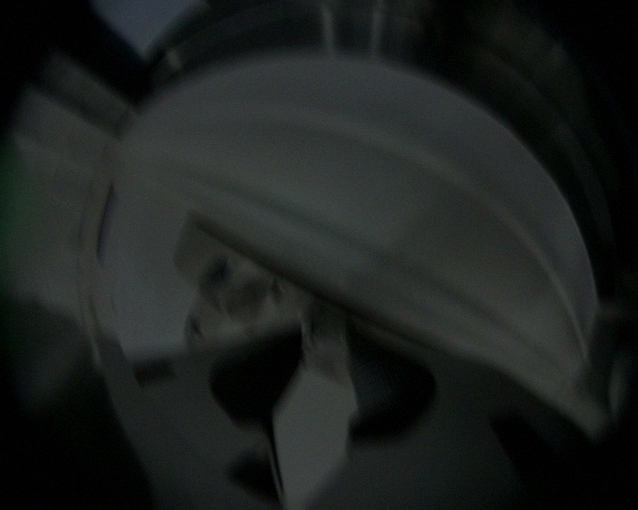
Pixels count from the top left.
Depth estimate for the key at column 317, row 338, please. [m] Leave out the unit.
0.119

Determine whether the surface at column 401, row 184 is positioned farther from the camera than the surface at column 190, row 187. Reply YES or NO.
NO

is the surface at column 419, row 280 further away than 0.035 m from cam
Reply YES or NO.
YES

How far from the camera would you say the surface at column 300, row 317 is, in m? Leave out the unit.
0.121

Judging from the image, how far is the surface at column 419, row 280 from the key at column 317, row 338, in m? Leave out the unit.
0.093

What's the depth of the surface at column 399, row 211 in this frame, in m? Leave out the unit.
0.084

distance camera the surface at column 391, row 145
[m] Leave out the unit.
0.078

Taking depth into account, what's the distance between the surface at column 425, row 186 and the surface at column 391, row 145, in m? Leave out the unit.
0.033

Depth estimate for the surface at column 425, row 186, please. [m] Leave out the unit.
0.077

